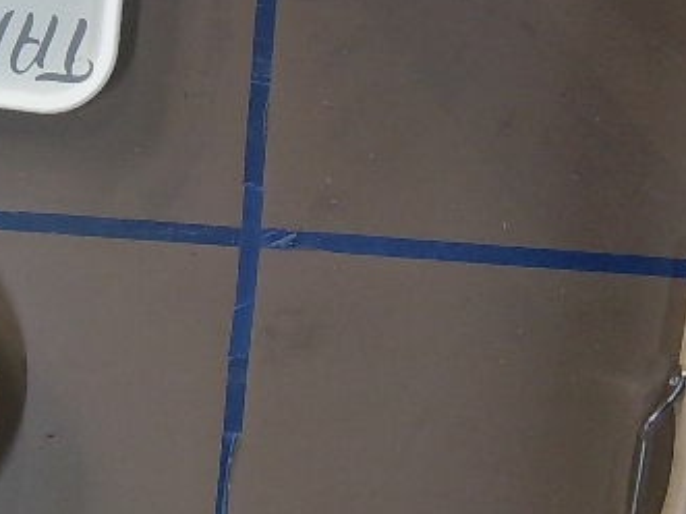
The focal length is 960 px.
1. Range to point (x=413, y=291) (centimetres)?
49.5
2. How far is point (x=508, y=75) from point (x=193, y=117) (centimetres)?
15.8
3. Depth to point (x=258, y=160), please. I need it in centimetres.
47.5
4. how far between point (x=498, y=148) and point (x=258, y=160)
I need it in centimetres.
12.1
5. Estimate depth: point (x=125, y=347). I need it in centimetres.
47.8
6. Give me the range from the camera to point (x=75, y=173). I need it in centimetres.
46.3
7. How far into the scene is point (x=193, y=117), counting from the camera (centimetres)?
46.8
